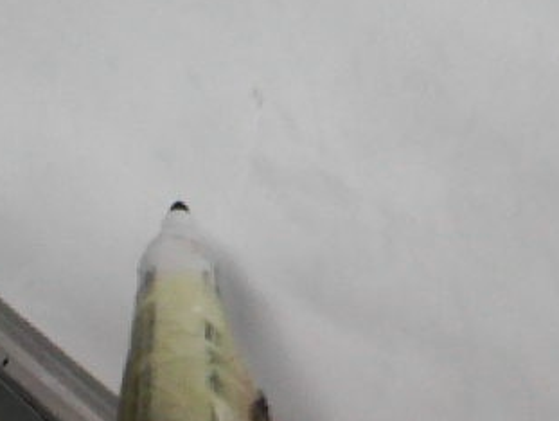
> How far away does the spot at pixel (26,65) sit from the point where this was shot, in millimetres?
250
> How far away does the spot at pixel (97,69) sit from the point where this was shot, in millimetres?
238
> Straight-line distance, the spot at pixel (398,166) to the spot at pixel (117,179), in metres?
0.081
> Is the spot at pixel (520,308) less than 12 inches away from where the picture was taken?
yes
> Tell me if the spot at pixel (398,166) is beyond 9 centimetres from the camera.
yes
